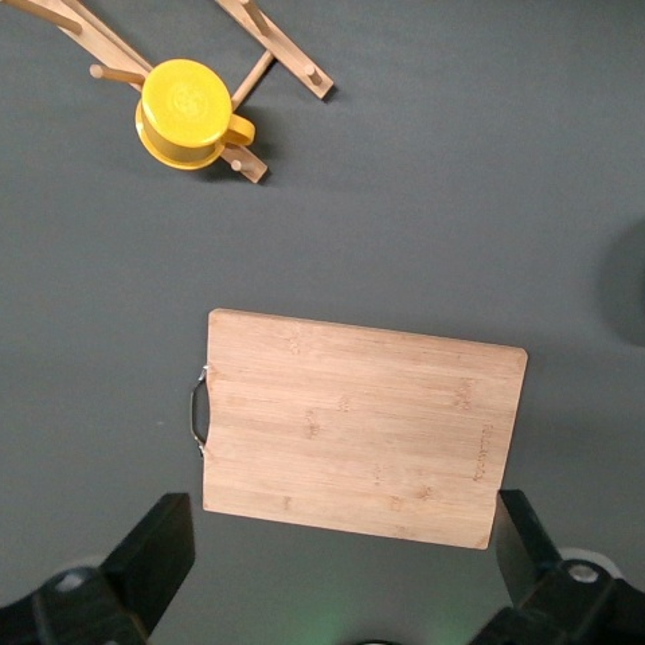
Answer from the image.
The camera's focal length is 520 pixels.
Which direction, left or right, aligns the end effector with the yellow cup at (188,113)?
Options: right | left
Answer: left
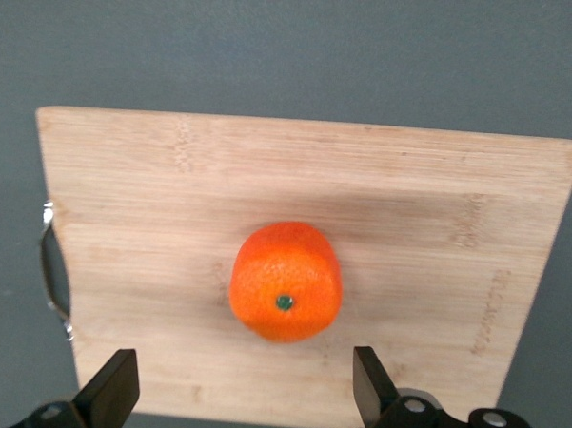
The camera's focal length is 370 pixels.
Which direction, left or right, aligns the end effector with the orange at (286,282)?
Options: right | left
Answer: right
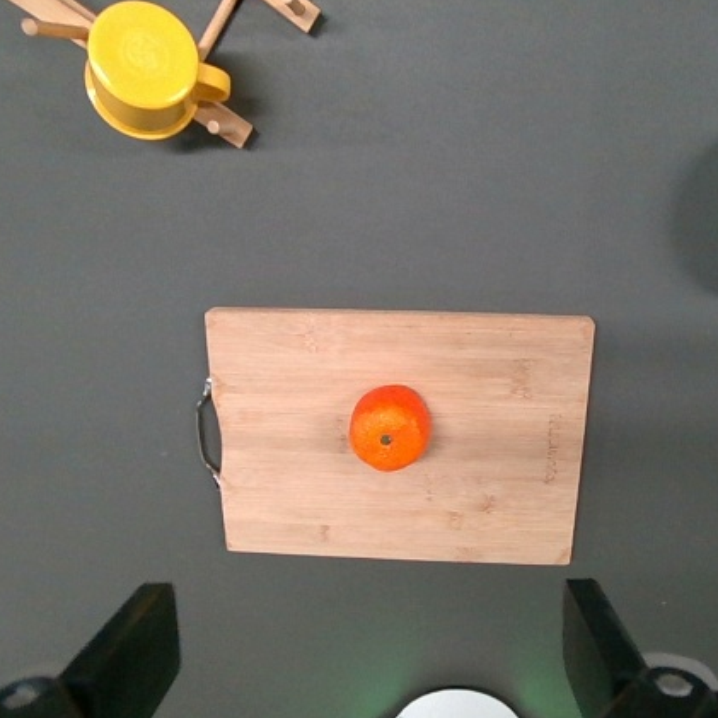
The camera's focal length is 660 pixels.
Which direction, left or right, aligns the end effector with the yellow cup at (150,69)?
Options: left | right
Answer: left
